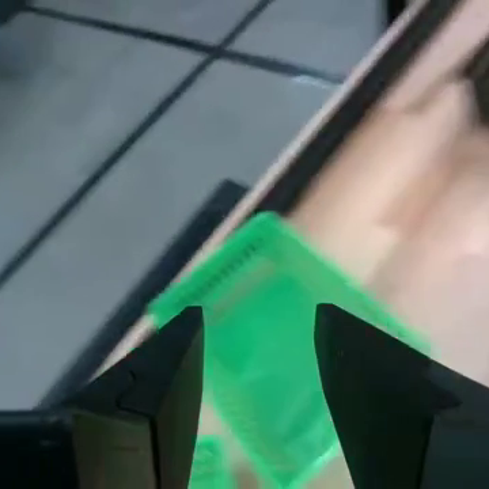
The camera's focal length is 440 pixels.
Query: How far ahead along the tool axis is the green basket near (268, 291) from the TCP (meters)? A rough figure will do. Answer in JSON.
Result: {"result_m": 0.22}
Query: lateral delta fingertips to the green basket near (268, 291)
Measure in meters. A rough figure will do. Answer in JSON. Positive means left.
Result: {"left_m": -0.03}
